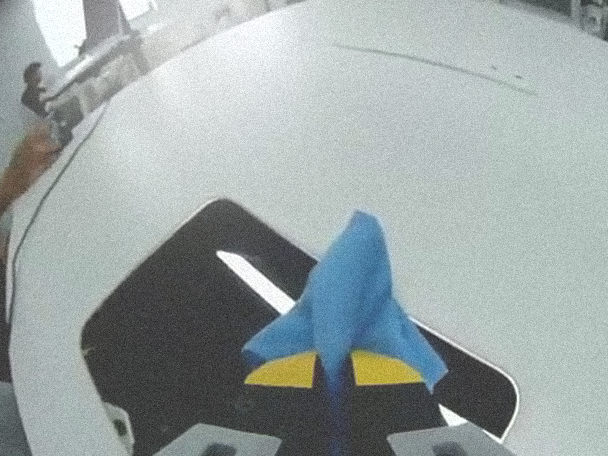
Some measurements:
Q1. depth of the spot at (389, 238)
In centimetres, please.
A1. 17.0

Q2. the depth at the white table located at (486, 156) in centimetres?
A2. 19.5

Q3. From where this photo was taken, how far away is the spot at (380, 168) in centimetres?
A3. 20.8

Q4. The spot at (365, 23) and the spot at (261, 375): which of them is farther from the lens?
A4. spot at (365, 23)

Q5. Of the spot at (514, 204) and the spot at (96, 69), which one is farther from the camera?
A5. spot at (96, 69)

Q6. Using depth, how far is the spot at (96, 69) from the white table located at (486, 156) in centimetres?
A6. 91.2

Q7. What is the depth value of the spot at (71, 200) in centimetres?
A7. 29.7

